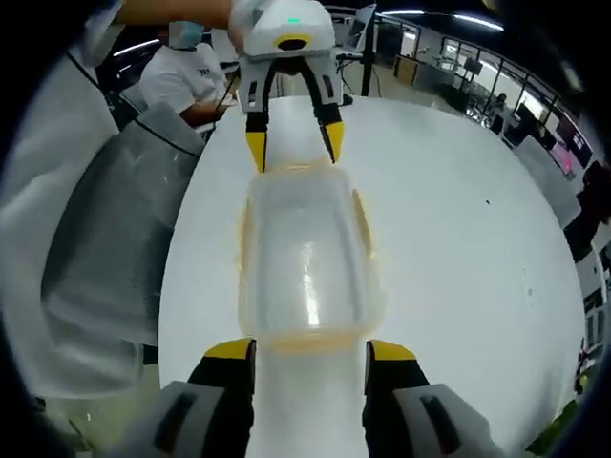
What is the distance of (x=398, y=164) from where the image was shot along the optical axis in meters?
0.330

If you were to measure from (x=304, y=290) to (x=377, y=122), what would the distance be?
45.0cm

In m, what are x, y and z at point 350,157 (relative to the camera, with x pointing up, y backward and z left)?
(0.156, -0.337, -0.081)

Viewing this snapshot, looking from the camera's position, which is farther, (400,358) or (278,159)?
(278,159)

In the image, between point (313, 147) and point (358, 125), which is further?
point (358, 125)

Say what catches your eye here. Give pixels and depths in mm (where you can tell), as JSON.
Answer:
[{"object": "worktop", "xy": [459, 248], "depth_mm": 239}, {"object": "seated person", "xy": [196, 81]}, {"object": "container", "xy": [304, 258], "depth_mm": 240}]

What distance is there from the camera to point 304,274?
9.04 inches

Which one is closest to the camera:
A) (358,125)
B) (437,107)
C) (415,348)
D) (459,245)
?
(415,348)

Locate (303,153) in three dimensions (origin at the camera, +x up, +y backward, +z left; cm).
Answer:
(16.7, -34.4, 0.6)

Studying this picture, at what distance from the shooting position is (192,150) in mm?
369

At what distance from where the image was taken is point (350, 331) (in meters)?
0.195

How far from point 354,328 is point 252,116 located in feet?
0.805

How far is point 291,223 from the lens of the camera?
265 millimetres

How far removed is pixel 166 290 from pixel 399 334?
29.5 cm

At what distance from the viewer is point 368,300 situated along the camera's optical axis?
211 millimetres

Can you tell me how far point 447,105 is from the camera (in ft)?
8.641

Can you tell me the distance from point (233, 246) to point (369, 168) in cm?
25.6

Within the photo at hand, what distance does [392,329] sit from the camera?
0.192m
